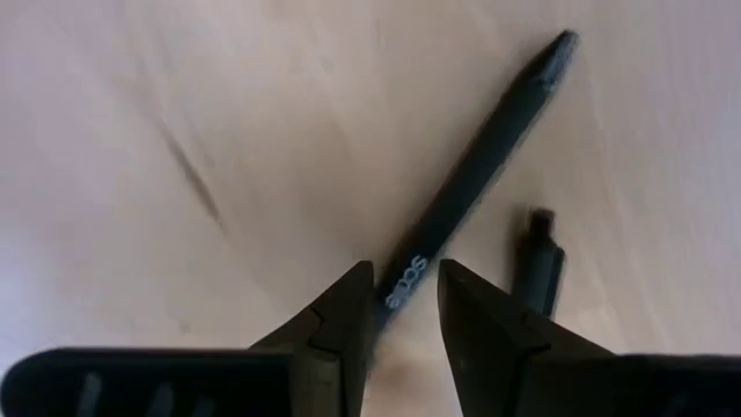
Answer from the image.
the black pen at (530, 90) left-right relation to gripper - right
